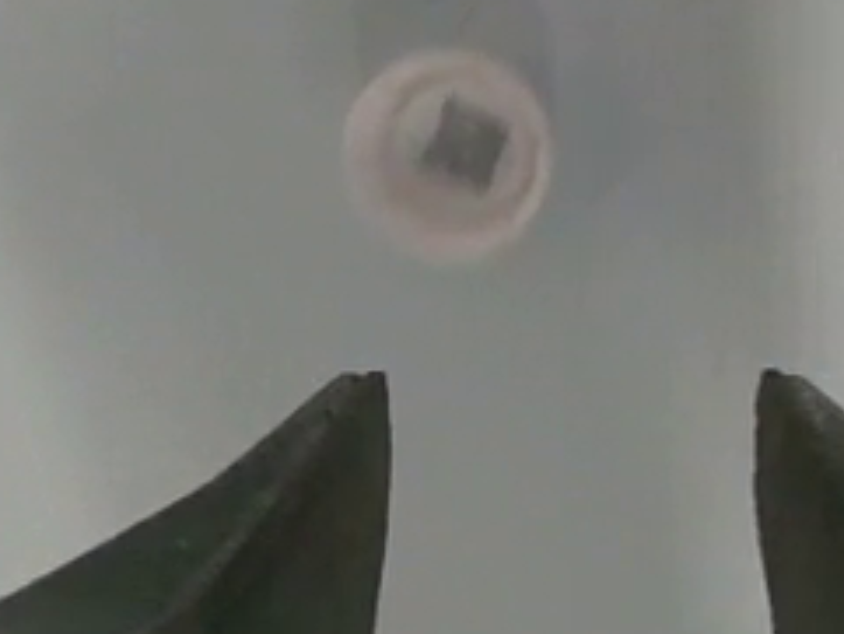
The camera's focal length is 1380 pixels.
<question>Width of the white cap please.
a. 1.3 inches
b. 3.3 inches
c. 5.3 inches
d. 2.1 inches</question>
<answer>a</answer>
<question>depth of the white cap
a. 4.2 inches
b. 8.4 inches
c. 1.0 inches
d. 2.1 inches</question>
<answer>b</answer>
